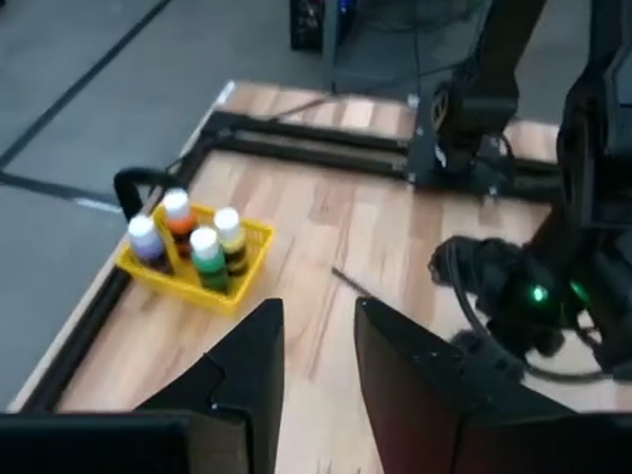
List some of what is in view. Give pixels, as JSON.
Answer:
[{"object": "yellow basket", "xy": [239, 282]}]

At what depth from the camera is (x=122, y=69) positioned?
2.50 metres

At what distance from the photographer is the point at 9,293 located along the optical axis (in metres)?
1.52

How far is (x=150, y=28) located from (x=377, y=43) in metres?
1.47

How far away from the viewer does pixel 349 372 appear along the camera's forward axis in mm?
489

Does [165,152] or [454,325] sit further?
[165,152]

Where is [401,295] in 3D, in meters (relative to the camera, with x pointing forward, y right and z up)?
(0.554, 0.099, -0.069)

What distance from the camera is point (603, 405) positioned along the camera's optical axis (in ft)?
1.55

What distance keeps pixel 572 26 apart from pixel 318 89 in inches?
62.91

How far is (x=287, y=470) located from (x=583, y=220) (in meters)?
0.32

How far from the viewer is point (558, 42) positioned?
104.41 inches

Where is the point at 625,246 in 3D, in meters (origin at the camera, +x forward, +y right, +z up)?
(0.278, 0.177, -0.006)

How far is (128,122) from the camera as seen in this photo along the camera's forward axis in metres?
2.18

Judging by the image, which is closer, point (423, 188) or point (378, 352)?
point (378, 352)

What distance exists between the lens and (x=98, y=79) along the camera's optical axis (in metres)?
2.44

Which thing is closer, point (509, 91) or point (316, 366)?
point (316, 366)

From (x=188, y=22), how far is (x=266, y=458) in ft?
10.62

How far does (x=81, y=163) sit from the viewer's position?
1.99m
